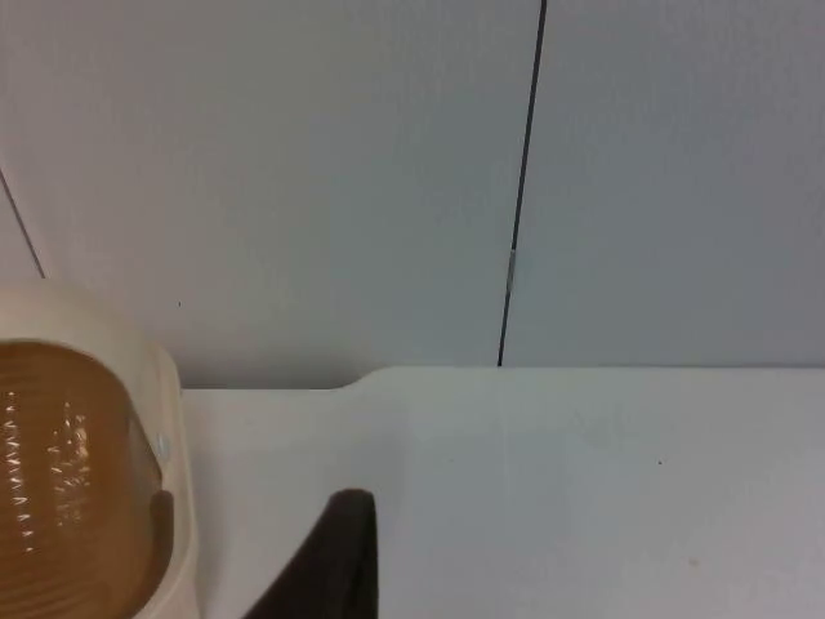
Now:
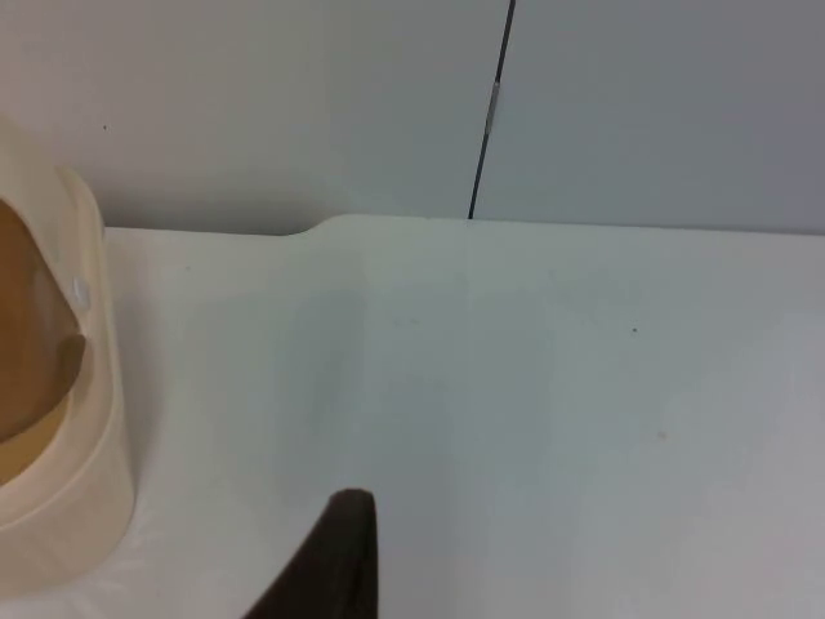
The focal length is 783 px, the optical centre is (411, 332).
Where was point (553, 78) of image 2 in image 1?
[562, 243]
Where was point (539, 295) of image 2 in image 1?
[567, 433]
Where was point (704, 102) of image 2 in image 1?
[698, 256]
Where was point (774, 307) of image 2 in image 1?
[790, 436]
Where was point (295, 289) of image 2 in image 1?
[344, 437]
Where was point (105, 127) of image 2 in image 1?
[179, 304]
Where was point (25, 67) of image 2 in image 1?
[114, 259]
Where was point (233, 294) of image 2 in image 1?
[288, 444]
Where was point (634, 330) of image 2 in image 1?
[659, 463]
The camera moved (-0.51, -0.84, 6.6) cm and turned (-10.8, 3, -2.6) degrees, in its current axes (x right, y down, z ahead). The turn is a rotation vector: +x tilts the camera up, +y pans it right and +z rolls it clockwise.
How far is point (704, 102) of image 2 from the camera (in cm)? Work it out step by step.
In image 1: (698, 256)
Lens distortion: small
Corrected for the turn = (698, 256) rotated by (10.8, -3, 2.6) degrees = (668, 118)
Parallax in x = 668 - 704 = -36 px
Pixels from centre = 668 - 411 = 257 px
Depth = (focal length · move right - pixels from centre · move ahead) / parallax = (783 · (-0.51) - 257 · 6.6) / (-36) = (-399.33 - 1696.2) / (-36) = -2095.53 / (-36) = 58.2 cm
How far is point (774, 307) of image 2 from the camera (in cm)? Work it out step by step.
In image 1: (790, 436)
Lens distortion: small
Corrected for the turn = (790, 436) rotated by (10.8, -3, 2.6) degrees = (736, 303)
Parallax in x = 736 - 774 = -38 px
Pixels from centre = 736 - 411 = 325 px
Depth = (focal length · move right - pixels from centre · move ahead) / parallax = (783 · (-0.51) - 325 · 6.6) / (-38) = (-399.33 - 2145) / (-38) = -2544.33 / (-38) = 67.0 cm
